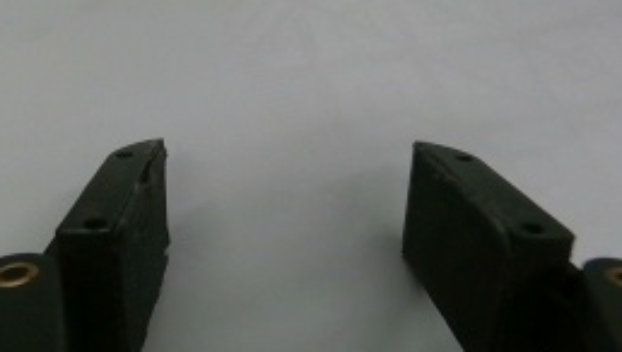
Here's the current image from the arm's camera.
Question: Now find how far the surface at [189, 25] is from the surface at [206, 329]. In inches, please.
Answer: About 3.2in

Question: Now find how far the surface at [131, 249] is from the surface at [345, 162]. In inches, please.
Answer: About 2.5in

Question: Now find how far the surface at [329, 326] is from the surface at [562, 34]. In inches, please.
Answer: About 4.1in

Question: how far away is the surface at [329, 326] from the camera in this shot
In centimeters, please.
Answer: About 10.5cm

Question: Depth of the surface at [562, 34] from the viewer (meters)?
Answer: About 0.151m

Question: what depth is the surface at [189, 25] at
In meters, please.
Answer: About 0.139m

